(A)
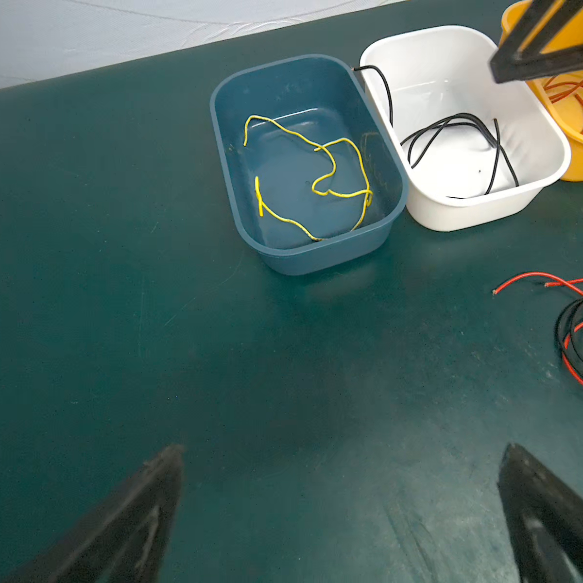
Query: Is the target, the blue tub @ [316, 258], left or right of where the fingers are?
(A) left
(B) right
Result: (A)
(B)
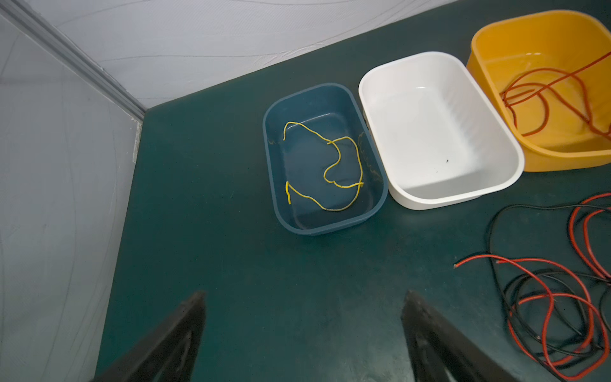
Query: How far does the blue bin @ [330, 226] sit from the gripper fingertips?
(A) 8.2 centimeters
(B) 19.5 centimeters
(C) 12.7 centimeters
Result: (B)
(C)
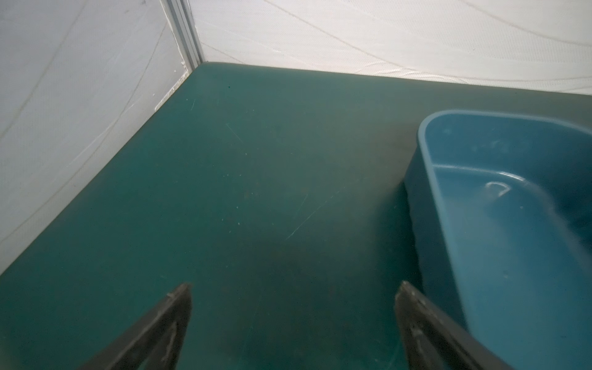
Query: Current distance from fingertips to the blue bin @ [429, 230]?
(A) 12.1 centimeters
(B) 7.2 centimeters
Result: (A)
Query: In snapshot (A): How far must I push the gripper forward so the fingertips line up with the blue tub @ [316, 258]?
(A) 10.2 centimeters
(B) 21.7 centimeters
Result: (B)
